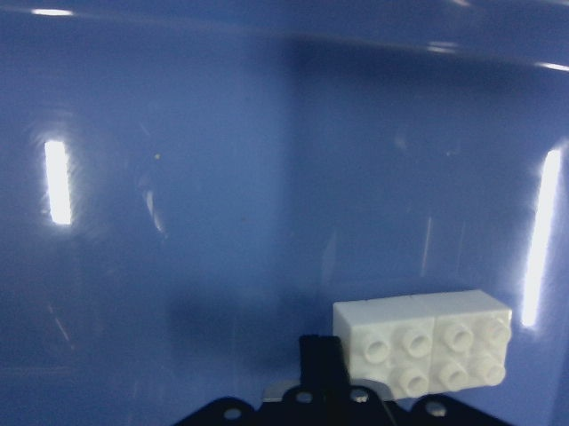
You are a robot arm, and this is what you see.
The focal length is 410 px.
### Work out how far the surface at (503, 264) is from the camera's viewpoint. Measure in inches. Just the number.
6.8

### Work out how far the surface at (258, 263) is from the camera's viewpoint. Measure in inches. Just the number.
5.9

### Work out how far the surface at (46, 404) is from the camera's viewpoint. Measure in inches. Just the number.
5.7

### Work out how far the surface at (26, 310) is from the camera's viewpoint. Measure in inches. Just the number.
5.4

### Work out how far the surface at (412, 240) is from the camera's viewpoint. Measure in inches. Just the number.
6.3

